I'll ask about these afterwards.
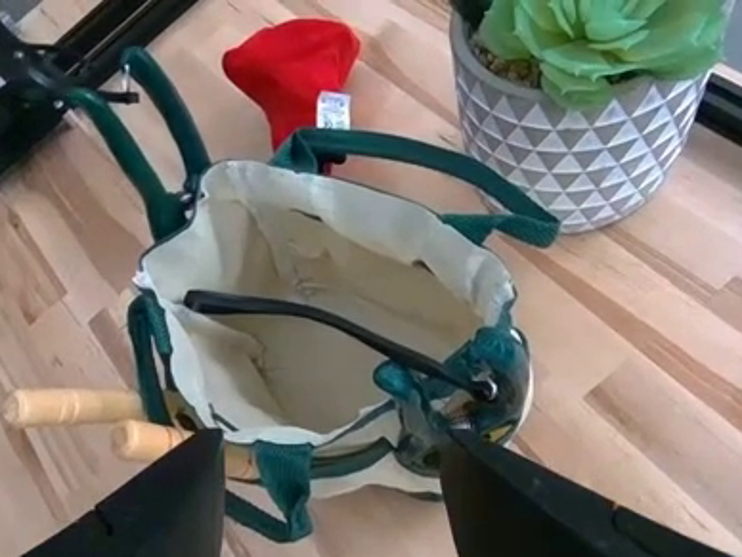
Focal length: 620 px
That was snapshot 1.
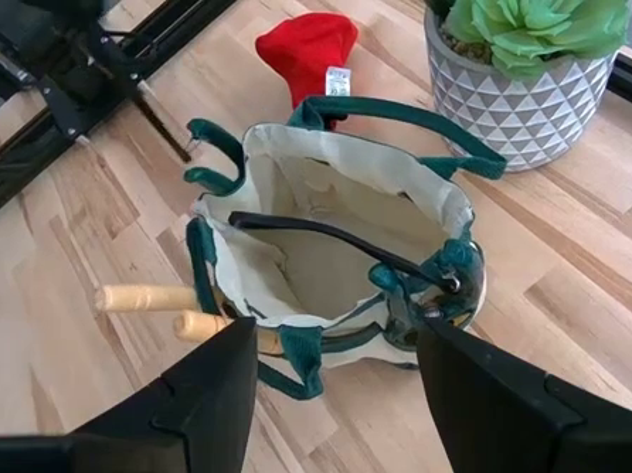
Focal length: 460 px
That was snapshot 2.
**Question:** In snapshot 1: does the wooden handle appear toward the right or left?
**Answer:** left

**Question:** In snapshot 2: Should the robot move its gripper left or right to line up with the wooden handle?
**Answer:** left

